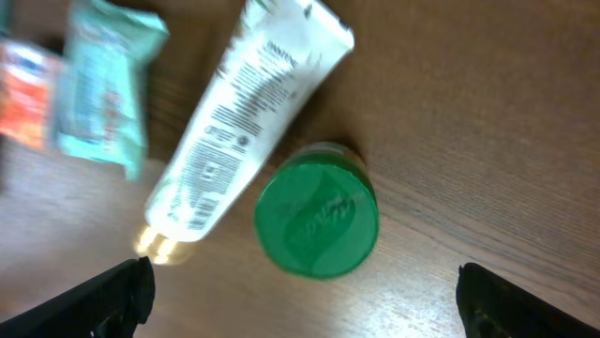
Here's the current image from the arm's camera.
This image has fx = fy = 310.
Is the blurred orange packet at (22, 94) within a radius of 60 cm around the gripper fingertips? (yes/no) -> yes
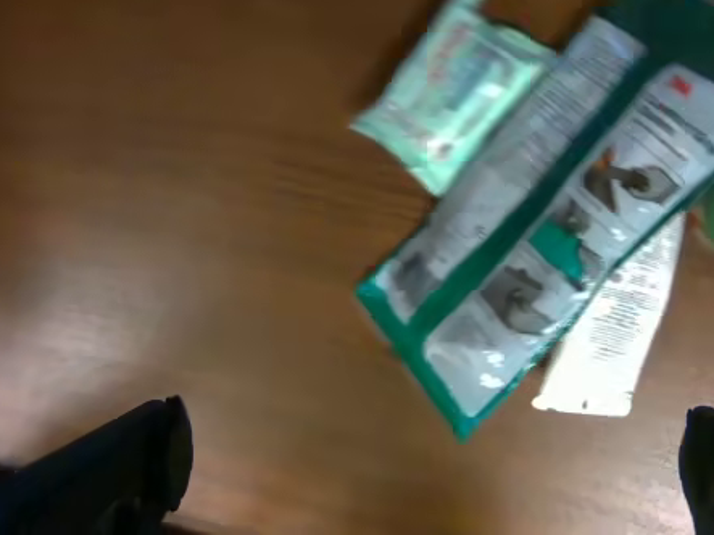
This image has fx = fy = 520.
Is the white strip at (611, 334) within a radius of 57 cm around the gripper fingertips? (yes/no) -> yes
